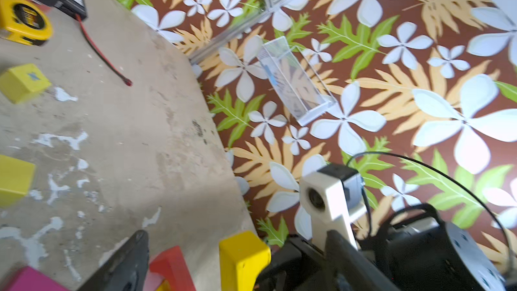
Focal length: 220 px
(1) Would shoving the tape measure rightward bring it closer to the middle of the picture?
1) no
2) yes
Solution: 2
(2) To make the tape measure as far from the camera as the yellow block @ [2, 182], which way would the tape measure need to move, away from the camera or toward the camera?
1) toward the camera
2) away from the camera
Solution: 1
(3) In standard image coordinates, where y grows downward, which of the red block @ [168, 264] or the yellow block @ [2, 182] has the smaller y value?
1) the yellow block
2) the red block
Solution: 1
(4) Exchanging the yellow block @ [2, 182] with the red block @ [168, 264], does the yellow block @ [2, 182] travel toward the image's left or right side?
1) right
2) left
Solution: 1
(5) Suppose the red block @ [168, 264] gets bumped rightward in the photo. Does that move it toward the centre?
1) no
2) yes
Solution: 2
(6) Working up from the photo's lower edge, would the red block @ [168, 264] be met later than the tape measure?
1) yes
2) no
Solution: 2
